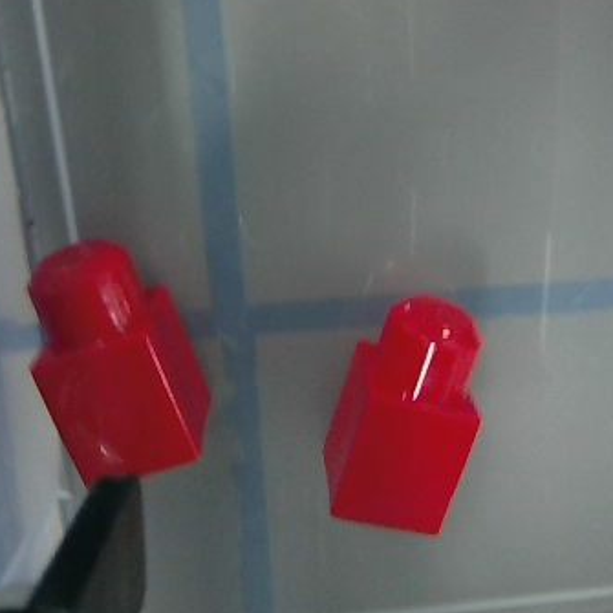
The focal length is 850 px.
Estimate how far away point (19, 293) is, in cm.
23.4
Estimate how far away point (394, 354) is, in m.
0.22
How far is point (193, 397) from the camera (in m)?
0.22
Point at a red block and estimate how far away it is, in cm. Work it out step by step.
Location: (405, 427)
Opposite edges: (372, 524), (446, 302)
Size in the image = √((446 − 372)² + (524 − 302)²) = 234 px
True size ≈ 6.1 cm
Distance = focal length × true size ÷ size in the image = 850 × 6.1 ÷ 234 = 22.2 cm
